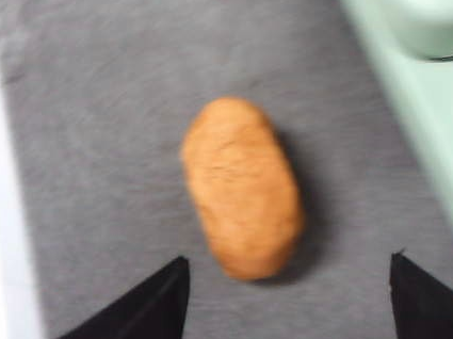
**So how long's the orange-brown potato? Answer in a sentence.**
The physical length of the orange-brown potato comes to roughly 86 mm.

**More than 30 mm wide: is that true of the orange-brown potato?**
yep

